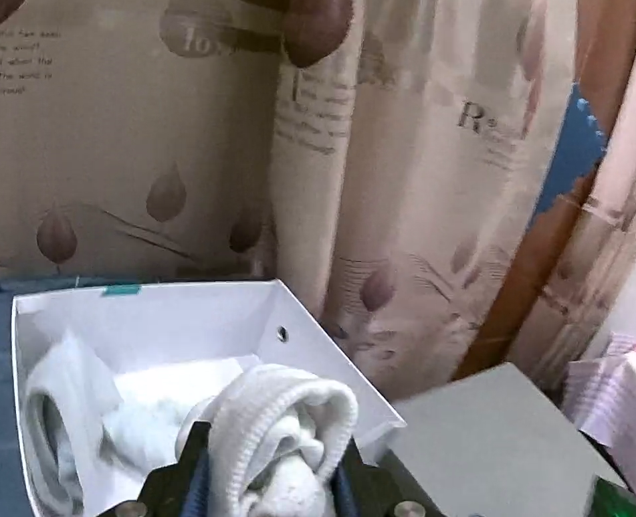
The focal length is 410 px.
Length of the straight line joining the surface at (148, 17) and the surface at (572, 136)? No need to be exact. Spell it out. thirty-five inches
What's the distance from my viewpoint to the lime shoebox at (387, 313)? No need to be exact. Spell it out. not in view
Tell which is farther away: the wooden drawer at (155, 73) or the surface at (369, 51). no wooden drawer visible
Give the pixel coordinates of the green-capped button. not in frame
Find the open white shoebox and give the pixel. (142, 322)
